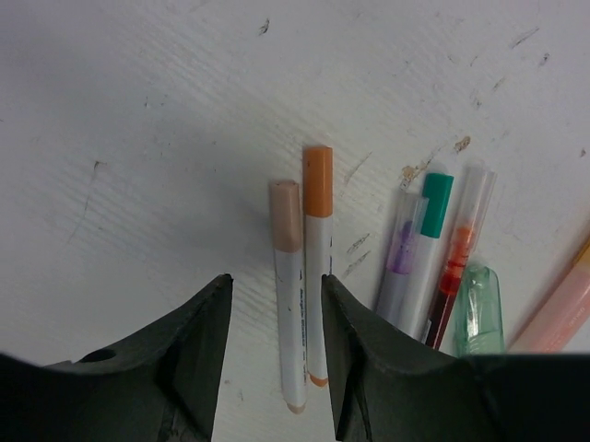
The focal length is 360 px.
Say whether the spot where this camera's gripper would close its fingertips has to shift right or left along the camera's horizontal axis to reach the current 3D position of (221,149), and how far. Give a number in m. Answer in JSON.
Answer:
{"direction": "left", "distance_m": 0.026}

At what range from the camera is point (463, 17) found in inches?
6.26

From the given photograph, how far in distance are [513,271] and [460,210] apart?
0.179 feet

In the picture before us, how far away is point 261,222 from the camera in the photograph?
0.551 ft

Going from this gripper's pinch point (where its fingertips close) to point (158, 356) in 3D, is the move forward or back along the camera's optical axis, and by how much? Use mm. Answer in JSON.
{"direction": "back", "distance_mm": 77}

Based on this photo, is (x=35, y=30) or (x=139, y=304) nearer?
(x=35, y=30)

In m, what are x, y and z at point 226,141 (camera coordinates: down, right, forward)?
(-0.036, -0.032, 0.156)

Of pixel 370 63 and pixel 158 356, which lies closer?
pixel 158 356

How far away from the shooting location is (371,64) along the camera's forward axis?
0.158 metres

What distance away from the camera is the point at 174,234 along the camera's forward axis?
16.3cm

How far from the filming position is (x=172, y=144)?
15.3 centimetres

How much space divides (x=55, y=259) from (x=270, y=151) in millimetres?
106

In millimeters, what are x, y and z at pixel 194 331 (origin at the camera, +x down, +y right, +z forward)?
(27, -26, 89)

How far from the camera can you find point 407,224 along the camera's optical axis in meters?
0.175

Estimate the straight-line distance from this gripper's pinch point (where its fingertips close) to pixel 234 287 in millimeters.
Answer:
36

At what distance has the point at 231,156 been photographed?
0.158 metres

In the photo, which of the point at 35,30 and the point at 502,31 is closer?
the point at 35,30

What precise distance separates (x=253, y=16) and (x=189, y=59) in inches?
1.24

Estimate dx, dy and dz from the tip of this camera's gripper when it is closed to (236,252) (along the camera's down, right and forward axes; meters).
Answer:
(-0.011, -0.022, 0.021)

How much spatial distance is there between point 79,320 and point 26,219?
5.1 centimetres

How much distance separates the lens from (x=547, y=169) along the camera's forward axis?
186mm

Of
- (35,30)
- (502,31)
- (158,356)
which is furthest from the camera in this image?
(502,31)

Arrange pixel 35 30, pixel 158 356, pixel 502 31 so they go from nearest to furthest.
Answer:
pixel 158 356 → pixel 35 30 → pixel 502 31

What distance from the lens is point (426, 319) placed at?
195mm

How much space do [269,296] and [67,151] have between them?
0.358 feet

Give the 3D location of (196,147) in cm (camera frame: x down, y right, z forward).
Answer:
(-3.3, -4.5, 15.5)

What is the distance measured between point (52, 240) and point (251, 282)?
0.089 meters
